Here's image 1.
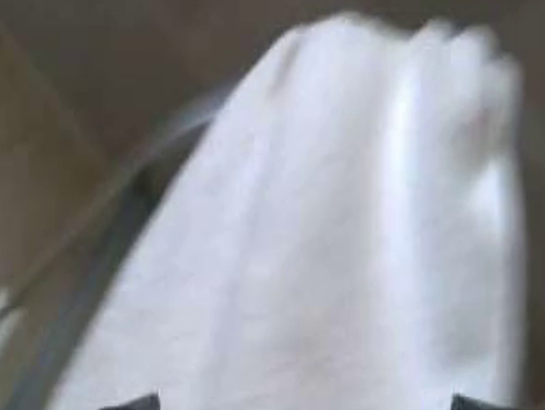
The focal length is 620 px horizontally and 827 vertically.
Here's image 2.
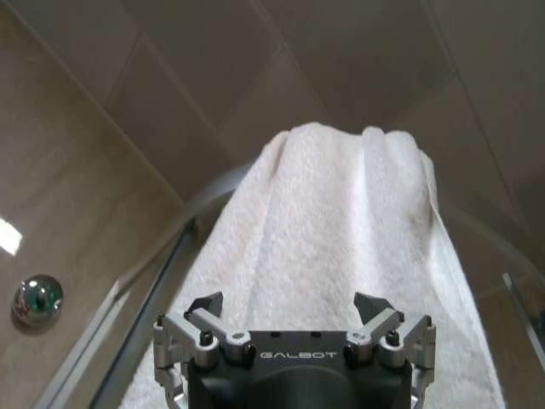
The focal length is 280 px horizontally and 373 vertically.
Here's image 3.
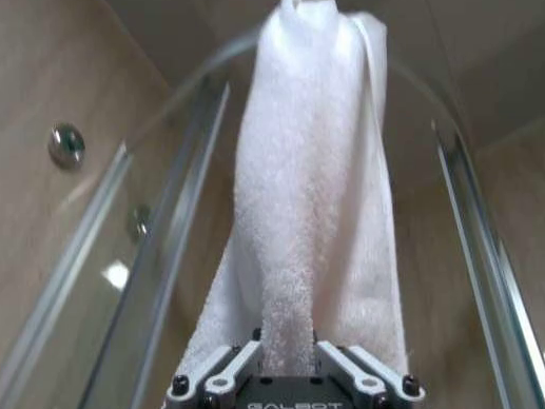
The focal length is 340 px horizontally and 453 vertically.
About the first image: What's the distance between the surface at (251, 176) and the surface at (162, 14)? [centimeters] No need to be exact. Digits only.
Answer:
69
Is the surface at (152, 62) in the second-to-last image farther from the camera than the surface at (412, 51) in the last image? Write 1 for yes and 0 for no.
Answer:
0
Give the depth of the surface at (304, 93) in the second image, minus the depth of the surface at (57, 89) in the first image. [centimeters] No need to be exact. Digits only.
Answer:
-45
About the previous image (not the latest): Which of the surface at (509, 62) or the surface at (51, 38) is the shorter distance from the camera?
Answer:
surface at (509, 62)
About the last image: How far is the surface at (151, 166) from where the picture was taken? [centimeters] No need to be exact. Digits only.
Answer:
110
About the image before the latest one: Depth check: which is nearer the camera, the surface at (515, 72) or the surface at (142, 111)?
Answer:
surface at (515, 72)
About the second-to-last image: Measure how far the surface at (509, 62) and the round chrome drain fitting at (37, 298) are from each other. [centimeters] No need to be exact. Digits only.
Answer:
112
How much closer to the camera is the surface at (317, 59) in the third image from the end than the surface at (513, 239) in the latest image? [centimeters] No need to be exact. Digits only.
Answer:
50
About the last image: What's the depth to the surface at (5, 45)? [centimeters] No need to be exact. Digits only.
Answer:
89
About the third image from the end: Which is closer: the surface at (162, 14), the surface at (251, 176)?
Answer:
surface at (251, 176)
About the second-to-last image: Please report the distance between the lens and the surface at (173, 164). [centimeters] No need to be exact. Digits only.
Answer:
98
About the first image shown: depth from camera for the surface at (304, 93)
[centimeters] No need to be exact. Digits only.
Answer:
52
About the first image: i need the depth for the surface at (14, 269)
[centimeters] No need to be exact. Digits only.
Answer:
103
